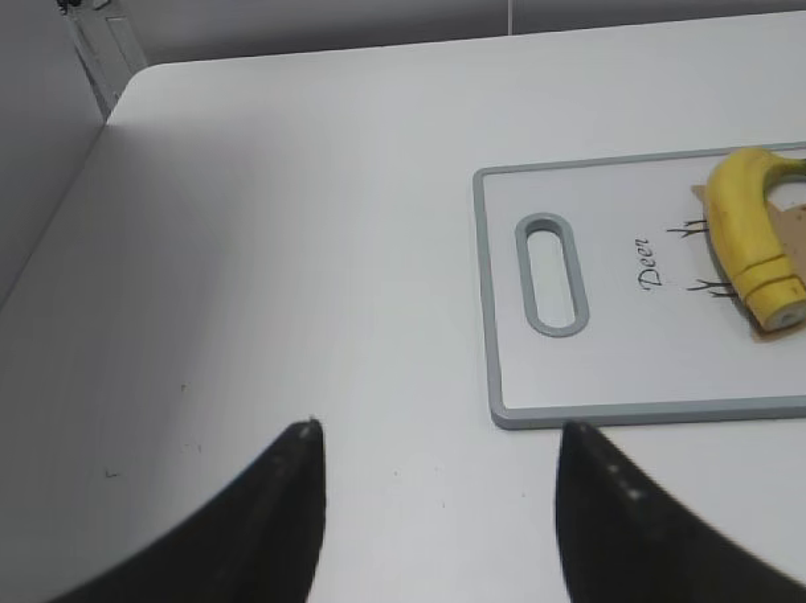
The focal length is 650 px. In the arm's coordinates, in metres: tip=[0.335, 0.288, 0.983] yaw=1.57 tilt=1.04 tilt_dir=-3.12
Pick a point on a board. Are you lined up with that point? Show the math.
Board: at (582, 384)
Spot straight below the gripper: below the image
Offset right in the image ≈ 0.081 m
Offset up in the image ≈ 0.154 m
Image right, in the arm's axes = (cos(yaw), sin(yaw)) = (cos(1.57), sin(1.57)) = (0.001, 1.000)
Image up, in the arm's axes = (-sin(yaw), cos(yaw)) = (-1.000, 0.001)
Move = offset right * image right + offset up * image up = 0.081 * (0.001, 1.000) + 0.154 * (-1.000, 0.001) = (-0.154, 0.081) m
New position = tip + move = (0.335, 0.288) + (-0.154, 0.081) = (0.181, 0.369) m
Length of the move = sqrt((-0.154)^2 + 0.081^2) = 0.174 m
Lined up (within 0.02 m)? 0.174 >= 0.02, so no
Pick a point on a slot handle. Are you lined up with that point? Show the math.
Slot handle: at (551, 275)
Spot straight below the gripper: below the image
Offset right in the image ≈ 0.072 m
Offset up in the image ≈ 0.242 m
Image right, in the arm's axes = (cos(yaw), sin(yaw)) = (cos(1.57), sin(1.57)) = (0.001, 1.000)
Image up, in the arm's axes = (-sin(yaw), cos(yaw)) = (-1.000, 0.001)
Move = offset right * image right + offset up * image up = 0.072 * (0.001, 1.000) + 0.242 * (-1.000, 0.001) = (-0.242, 0.072) m
New position = tip + move = (0.335, 0.288) + (-0.242, 0.072) = (0.093, 0.360) m
Length of the move = sqrt((-0.242)^2 + 0.072^2) = 0.252 m
Lined up (within 0.02 m)? 0.252 >= 0.02, so no
